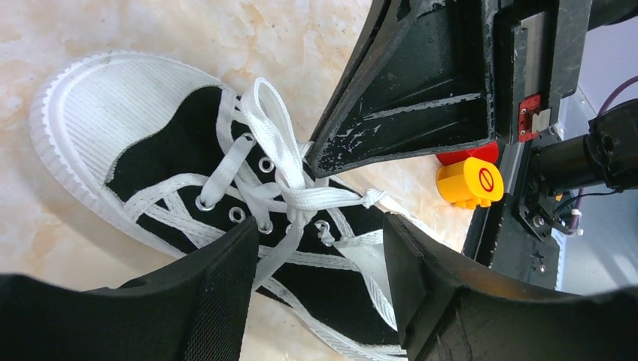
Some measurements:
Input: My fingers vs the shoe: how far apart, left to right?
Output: With respect to the gripper tips, the lateral displacement of the shoe is 69 mm to the left.
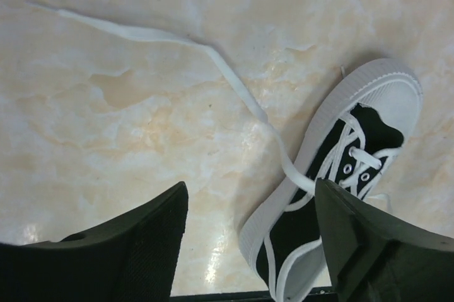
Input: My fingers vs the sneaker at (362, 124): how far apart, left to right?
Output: With respect to the gripper tips, the lateral displacement of the sneaker at (362, 124) is 92 mm to the right.
